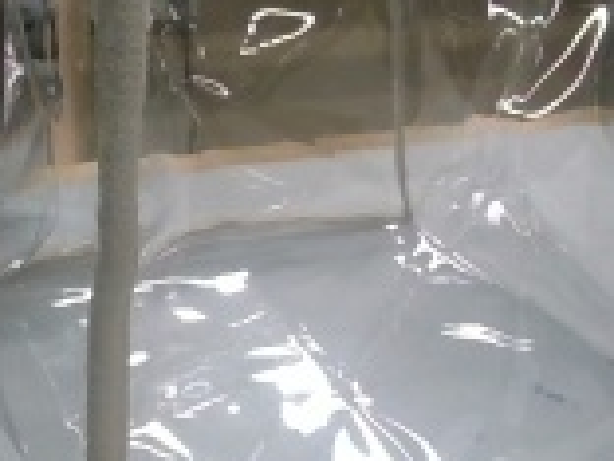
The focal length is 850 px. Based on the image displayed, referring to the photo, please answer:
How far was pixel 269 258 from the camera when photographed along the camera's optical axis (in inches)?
14.83

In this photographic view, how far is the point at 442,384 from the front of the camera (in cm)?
28.6

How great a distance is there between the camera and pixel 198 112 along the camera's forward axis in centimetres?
42.3

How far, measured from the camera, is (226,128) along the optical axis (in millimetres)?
433

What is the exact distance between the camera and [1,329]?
31.5 centimetres

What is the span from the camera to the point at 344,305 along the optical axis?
1.103 ft

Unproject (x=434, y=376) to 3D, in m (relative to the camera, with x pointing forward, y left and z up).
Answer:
(0.291, -0.043, -0.050)

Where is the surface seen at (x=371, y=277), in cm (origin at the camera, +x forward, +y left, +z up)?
(36.3, -2.6, -2.1)

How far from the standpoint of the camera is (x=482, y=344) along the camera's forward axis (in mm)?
312

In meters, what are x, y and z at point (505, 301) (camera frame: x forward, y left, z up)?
(0.348, -0.079, -0.029)

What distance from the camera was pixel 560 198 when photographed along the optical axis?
0.468 m

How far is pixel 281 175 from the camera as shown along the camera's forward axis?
467 millimetres

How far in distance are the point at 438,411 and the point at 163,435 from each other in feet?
0.285

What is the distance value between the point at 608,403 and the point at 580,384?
1.3 centimetres
